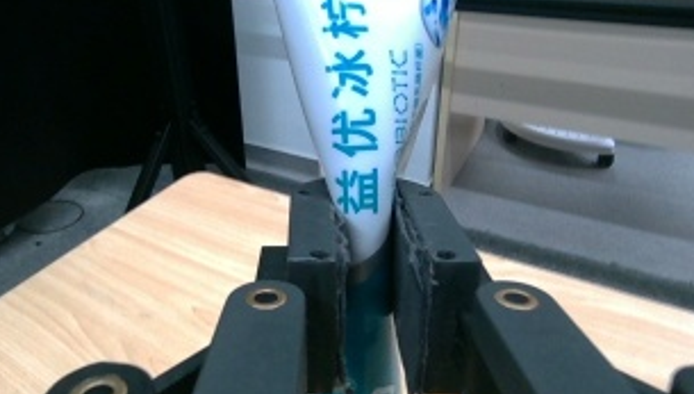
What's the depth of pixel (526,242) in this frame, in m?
Somewhere near 1.45m.
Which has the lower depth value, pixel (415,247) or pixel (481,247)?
Looks like pixel (415,247).
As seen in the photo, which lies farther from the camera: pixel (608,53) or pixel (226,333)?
Pixel (608,53) is the farther one.
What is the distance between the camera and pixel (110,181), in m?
I'd say 1.77m.
